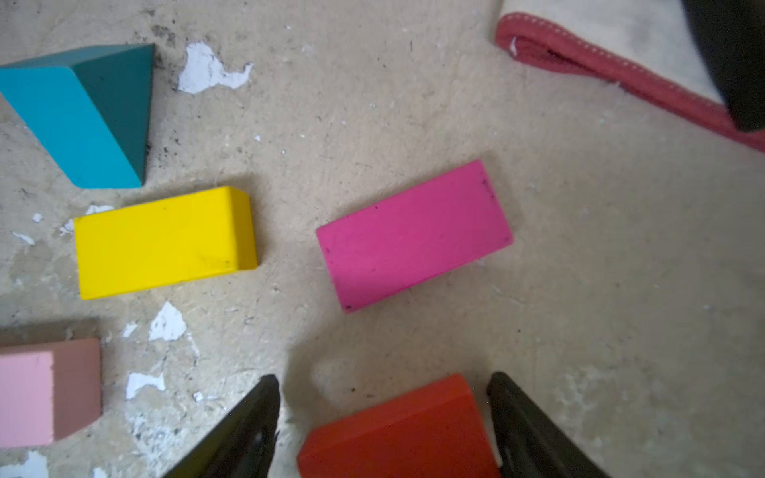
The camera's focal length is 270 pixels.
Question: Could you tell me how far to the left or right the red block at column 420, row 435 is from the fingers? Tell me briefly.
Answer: Should be 13 millimeters to the right.

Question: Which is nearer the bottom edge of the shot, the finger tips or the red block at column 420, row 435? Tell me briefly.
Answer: The red block at column 420, row 435 is closer to the bottom edge than the finger tips.

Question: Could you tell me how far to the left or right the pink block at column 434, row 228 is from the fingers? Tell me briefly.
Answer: Should be 19 millimeters to the right.

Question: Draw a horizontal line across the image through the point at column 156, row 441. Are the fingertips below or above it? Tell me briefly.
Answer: The fingertips appear above the point at column 156, row 441 in the image.

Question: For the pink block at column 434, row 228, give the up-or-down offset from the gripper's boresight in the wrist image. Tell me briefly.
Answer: Roughly 50 millimeters up.

